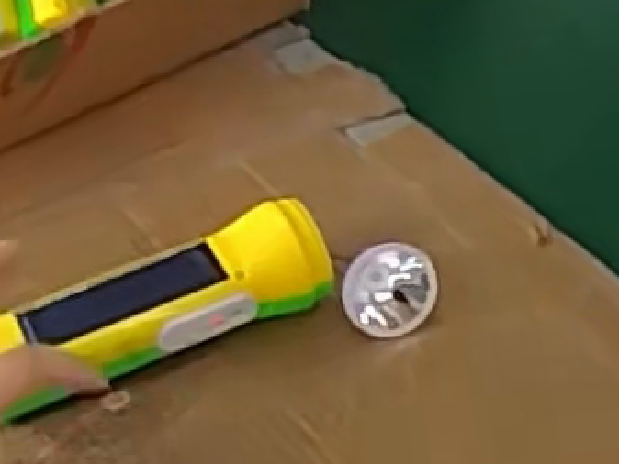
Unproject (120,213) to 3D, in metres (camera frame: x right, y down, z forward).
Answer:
(-0.098, -0.010, 0.608)

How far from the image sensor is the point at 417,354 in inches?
21.58

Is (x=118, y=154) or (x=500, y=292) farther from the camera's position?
(x=118, y=154)

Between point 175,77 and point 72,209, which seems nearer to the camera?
point 72,209

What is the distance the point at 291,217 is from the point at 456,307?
90 millimetres

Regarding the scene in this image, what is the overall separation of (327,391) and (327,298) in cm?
5.0

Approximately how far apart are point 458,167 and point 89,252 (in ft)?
0.66

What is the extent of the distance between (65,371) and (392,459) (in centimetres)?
14.9

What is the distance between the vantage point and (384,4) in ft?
4.41

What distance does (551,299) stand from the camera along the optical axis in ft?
1.87

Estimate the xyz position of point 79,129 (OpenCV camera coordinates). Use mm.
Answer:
(-128, -57, 650)

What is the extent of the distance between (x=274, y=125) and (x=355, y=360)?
16.9cm

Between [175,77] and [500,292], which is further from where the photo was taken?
[175,77]

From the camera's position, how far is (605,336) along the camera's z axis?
55.8 cm

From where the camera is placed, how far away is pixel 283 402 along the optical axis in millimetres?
529

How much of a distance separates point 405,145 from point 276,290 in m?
0.15

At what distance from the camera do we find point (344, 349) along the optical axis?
21.72 inches

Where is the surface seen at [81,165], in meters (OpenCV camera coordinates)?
(-0.123, -0.036, 0.632)

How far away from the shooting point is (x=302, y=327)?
55.9 centimetres

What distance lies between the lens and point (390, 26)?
136.2cm

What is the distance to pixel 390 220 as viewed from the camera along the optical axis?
1.994 ft
